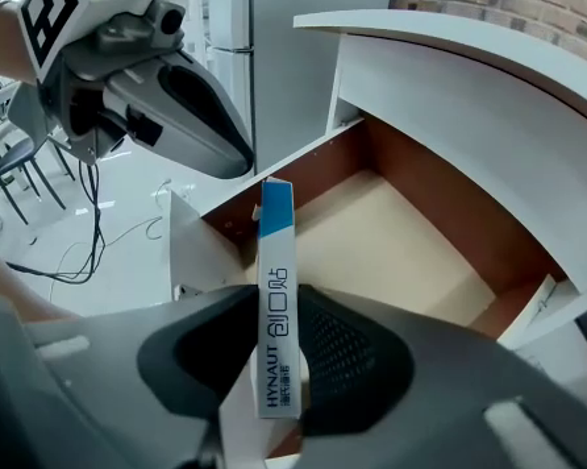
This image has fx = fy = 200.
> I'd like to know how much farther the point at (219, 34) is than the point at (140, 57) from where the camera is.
0.330 m
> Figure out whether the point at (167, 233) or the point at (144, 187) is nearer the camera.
the point at (167, 233)
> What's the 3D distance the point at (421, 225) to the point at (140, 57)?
0.348 m
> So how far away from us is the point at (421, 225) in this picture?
0.258 m
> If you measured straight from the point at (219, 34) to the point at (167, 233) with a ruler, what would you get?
0.664 m
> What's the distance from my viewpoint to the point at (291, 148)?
0.694 m
